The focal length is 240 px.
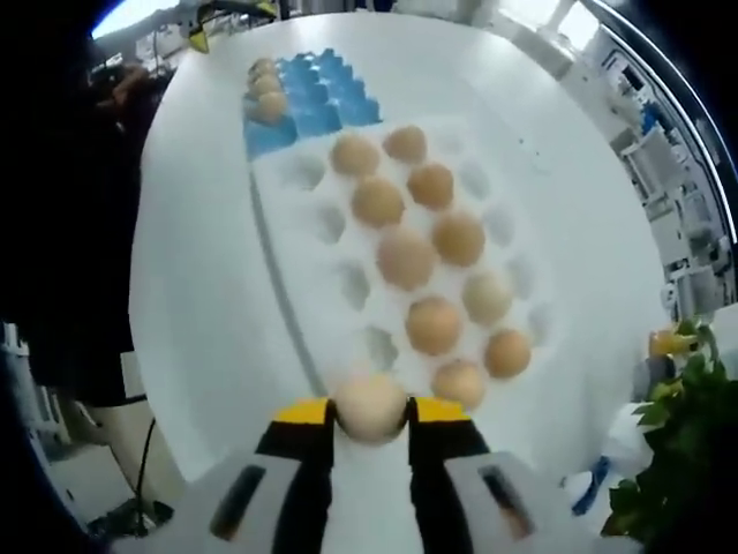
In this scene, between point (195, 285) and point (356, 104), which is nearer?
point (195, 285)

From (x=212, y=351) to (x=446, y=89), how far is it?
0.48 meters

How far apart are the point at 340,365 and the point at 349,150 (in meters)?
0.17

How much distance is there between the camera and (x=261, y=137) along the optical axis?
0.664 ft

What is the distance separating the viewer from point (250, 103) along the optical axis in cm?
20.4

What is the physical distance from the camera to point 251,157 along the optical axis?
22.5 centimetres

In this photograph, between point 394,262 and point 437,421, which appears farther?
point 394,262

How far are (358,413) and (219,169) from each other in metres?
0.28

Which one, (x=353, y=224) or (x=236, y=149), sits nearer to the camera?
(x=353, y=224)

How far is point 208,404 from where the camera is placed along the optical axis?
17.1 cm

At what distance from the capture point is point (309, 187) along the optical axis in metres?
0.19

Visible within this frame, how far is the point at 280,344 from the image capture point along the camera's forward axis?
192 millimetres

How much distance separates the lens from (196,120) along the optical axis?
9.17 inches

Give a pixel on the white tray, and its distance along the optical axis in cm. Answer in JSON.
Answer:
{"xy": [286, 279], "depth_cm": 17.4}

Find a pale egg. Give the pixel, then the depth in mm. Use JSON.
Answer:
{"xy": [369, 405], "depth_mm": 96}

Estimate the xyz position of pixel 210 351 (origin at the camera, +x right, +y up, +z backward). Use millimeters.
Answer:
(-149, -62, -182)

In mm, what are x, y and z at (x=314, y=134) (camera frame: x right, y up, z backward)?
(-58, 148, -203)

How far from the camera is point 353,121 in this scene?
0.708 feet

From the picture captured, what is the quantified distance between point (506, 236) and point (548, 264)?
3.58 inches

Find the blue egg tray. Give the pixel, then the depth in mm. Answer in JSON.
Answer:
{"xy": [317, 98], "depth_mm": 223}
